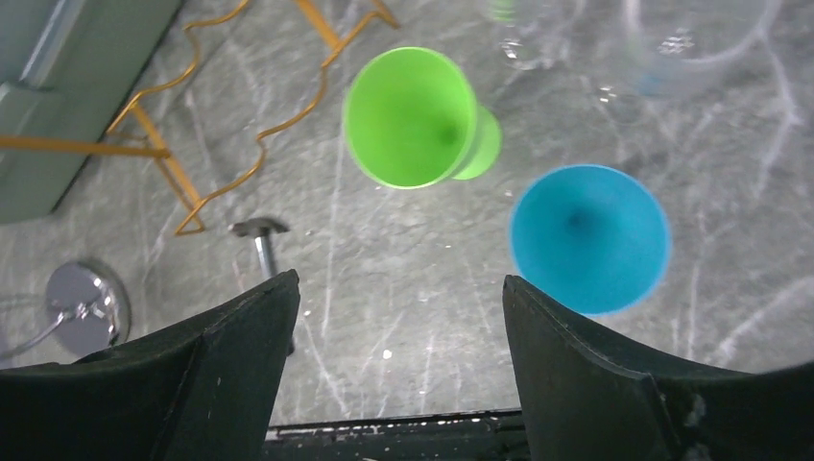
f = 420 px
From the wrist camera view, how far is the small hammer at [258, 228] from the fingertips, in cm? ~37.2 centimeters
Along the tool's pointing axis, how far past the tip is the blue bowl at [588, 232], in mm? ~124 millimeters
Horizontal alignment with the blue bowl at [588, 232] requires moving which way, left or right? right
